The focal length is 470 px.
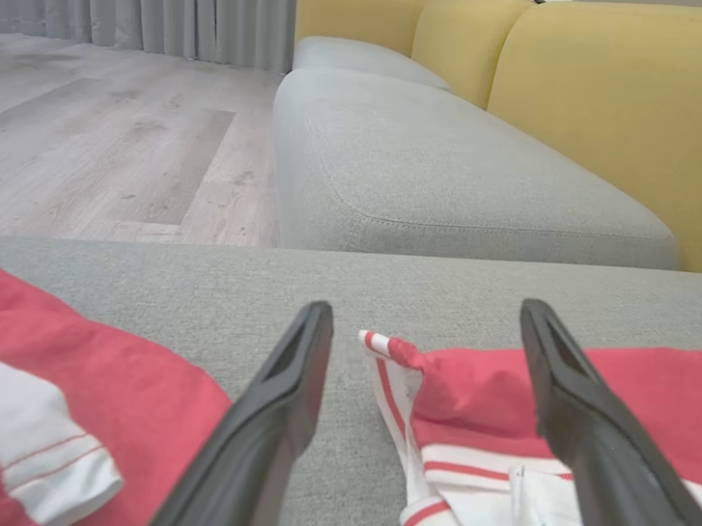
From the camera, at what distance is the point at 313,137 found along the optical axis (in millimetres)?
830

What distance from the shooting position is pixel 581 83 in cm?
103.5

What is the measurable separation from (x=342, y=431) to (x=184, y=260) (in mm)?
183

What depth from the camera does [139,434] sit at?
0.543 feet

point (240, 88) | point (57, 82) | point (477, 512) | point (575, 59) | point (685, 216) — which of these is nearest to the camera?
point (477, 512)

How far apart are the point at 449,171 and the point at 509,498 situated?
0.546 metres

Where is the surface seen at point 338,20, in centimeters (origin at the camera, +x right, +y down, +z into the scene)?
(-6.1, -130.6, 260.2)

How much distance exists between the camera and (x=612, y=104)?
92.1 centimetres

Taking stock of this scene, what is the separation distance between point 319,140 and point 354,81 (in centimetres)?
50.4

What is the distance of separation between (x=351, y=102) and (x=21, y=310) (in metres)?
0.853

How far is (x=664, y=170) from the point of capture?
0.758 metres

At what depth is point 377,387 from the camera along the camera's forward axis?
0.220 meters

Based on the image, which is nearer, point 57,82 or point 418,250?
point 418,250

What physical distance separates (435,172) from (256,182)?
96.3 cm

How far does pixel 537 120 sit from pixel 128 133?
1369 mm

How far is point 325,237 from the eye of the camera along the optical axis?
0.593 metres

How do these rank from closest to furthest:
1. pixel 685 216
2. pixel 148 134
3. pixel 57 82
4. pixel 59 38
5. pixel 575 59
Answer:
1. pixel 685 216
2. pixel 575 59
3. pixel 148 134
4. pixel 57 82
5. pixel 59 38

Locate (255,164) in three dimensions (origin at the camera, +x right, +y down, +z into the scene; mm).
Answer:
(-312, -329, 1655)

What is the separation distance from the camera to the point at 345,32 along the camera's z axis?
8.595ft

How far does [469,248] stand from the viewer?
569 mm

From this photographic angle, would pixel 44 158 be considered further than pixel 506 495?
Yes

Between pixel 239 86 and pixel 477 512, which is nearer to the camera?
pixel 477 512

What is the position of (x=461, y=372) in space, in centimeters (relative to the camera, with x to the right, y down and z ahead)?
(4.8, 4.8, 20.2)
